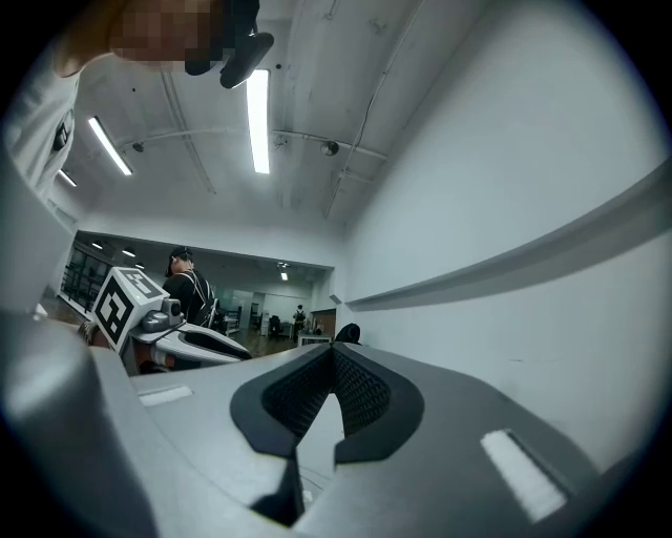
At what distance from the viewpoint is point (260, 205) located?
2.755m

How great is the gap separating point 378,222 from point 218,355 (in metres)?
1.859

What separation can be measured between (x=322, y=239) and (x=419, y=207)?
2.058m

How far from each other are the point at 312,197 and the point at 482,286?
107.35 inches

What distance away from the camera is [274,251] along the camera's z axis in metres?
2.639

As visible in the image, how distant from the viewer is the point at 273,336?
4456mm

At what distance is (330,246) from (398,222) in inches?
67.88

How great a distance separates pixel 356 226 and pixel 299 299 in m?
3.341

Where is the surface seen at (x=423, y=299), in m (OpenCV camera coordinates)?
(0.697, 0.277, 1.190)

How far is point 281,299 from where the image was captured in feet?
15.548

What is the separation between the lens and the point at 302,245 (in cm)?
281.4

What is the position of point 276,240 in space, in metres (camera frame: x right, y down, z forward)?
(-1.107, -0.467, 2.699)

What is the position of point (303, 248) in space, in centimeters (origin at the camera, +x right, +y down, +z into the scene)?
(-62.6, -32.0, 280.5)

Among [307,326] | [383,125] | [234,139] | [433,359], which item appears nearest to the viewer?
[433,359]

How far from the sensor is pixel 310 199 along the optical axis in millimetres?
2743

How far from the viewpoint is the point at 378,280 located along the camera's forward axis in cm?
163.5

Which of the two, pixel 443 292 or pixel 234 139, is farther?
pixel 234 139

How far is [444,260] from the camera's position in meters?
0.866

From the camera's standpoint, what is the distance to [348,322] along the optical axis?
259.5 cm

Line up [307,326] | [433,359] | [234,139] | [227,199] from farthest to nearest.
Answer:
[307,326]
[227,199]
[234,139]
[433,359]

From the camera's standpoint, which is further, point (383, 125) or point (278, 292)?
point (278, 292)

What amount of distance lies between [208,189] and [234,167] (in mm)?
938

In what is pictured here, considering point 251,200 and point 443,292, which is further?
point 251,200
